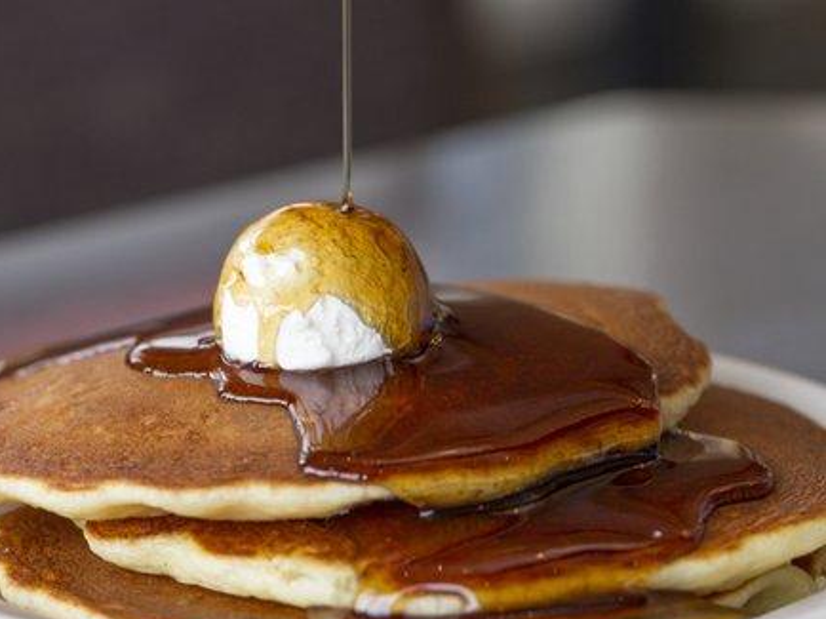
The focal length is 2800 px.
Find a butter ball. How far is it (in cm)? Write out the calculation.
Position in the image: (320, 290)
Endpoints: (216, 296), (429, 286)
Apparent span = sqrt((429 - 216)^2 + (296 - 286)^2) = 213 px
Real span: about 3.8 cm
Distance from the camera = focal length * real span / apparent span = 2800 * 3.8 / 213 = 50.0 cm
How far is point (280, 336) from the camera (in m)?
0.496
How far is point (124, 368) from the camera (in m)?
0.522
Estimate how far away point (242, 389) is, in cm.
49.5
